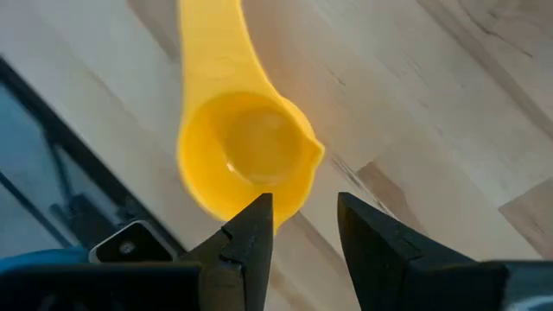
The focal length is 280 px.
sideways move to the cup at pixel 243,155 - left by 3 cm
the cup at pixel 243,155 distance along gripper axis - 7 cm
